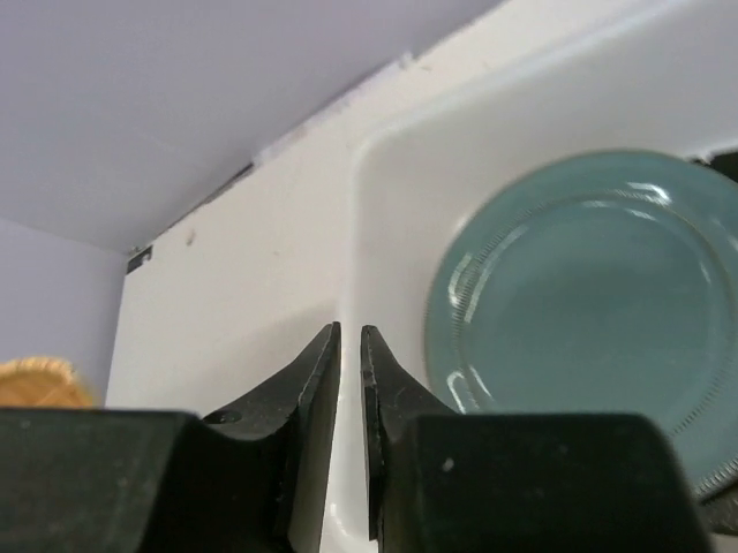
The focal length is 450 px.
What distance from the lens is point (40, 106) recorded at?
623mm

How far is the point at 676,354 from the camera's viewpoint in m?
0.24

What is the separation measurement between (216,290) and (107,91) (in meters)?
0.31

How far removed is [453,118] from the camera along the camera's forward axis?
12.88 inches

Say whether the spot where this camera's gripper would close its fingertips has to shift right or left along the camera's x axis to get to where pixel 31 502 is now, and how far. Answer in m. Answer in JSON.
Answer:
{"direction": "left", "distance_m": 0.016}

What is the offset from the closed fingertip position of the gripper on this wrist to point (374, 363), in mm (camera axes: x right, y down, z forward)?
(7, 2, -44)

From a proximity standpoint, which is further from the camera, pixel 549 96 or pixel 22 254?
pixel 22 254

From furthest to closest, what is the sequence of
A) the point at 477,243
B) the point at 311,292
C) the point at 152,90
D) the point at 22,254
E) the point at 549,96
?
the point at 22,254 > the point at 152,90 > the point at 311,292 > the point at 477,243 > the point at 549,96

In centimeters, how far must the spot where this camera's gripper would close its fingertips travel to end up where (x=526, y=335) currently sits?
19.9

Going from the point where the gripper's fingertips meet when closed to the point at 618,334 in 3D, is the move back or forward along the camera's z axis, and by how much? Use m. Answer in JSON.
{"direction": "forward", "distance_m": 0.122}

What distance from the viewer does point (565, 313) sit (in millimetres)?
298

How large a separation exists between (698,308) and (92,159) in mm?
825

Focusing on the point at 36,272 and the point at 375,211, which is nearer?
the point at 375,211

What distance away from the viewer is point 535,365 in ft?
0.99

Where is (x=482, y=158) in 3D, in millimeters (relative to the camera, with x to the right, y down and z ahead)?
(91, -100, 360)

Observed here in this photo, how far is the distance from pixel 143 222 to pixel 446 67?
682 mm

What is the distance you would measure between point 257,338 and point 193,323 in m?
0.18

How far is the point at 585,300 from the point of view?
291mm

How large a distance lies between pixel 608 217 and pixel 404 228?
0.509ft

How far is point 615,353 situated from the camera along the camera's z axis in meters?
0.27

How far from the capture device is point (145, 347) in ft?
2.66

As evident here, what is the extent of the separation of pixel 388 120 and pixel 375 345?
27.2cm

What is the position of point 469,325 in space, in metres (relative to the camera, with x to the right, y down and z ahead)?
(0.076, 0.032, 0.340)

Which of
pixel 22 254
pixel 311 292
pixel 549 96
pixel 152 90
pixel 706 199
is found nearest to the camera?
pixel 706 199

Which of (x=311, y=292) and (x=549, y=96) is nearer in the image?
(x=549, y=96)

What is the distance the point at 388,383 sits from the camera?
0.09 meters

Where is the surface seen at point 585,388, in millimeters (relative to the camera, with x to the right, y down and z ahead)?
(133, 65, 275)
